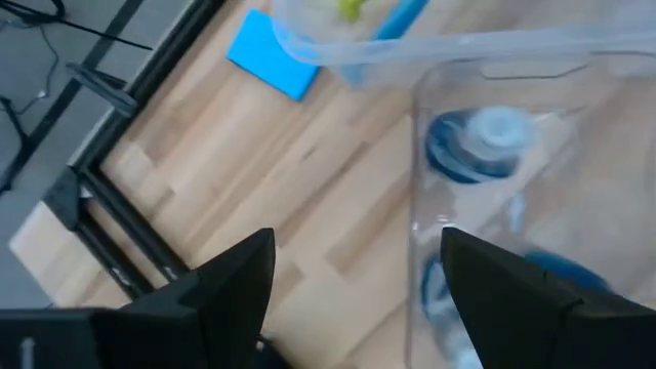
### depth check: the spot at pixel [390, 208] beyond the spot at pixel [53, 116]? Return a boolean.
False

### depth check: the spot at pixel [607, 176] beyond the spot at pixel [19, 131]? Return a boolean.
False

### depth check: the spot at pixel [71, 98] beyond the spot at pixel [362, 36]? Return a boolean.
True

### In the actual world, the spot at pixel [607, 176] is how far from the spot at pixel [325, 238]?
284 mm.

